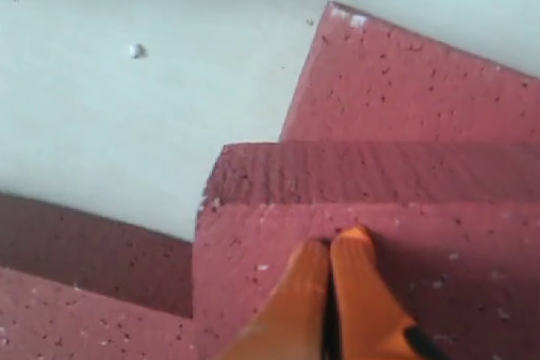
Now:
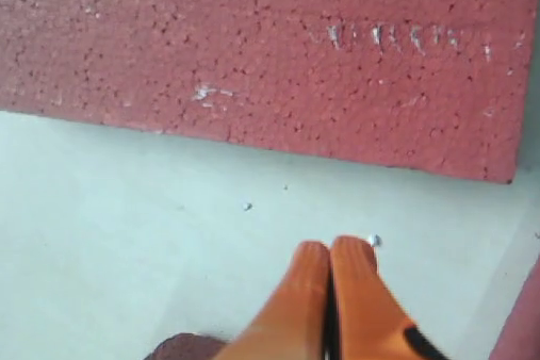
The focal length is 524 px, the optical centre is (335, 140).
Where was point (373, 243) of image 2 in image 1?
[136, 53]
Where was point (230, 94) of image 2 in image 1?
out of view
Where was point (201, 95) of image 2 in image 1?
out of view
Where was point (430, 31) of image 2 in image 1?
out of view
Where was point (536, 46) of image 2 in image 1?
out of view
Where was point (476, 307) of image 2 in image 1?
[257, 106]
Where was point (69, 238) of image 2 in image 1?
out of view
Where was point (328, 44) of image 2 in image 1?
out of view
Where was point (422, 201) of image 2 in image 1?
out of view
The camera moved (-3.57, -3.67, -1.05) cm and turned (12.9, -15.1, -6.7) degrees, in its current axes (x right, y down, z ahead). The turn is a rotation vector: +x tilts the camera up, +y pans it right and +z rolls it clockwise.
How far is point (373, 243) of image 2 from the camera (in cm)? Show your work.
In image 1: (136, 53)
Lens distortion: small
Corrected for the turn = (136, 53) rotated by (-12.9, 15.1, 6.7) degrees = (288, 161)
Shift in x = 288 - 373 = -85 px
Pixels from centre = 288 - 335 = -47 px
Depth = (focal length * move right - pixels from centre * move ahead) / shift = (524 * (-3.57) - (-47) * (-1.05)) / (-85) = (-1870.68 - 49.35) / (-85) = -1920.03 / (-85) = 22.6 cm
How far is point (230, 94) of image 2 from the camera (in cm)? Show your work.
In image 1: out of view, so can't triangulate
Depth by eye: about 18.9 cm
